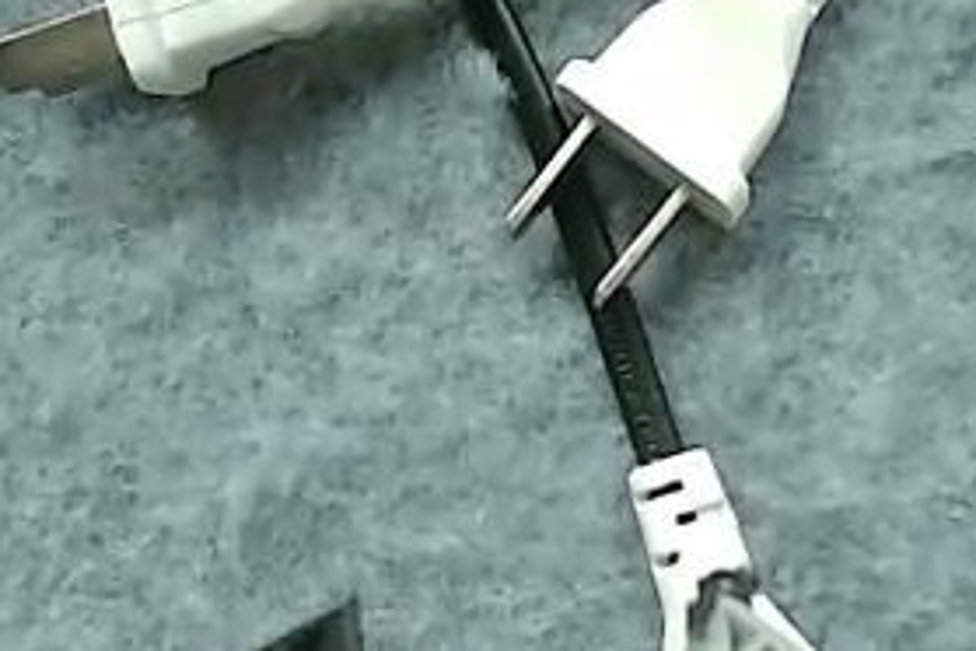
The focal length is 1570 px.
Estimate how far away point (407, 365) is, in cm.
18.2
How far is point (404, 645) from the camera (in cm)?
18.1
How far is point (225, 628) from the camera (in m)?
0.185
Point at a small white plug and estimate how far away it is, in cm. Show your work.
Location: (687, 89)
Endpoints: (623, 31), (784, 109)
Apparent span = sqrt((784 - 623)**2 + (109 - 31)**2) = 179 px
Physical span ~ 1.9 cm
Depth = focal length * physical span / apparent span = 1570 * 1.9 / 179 = 16.7 cm
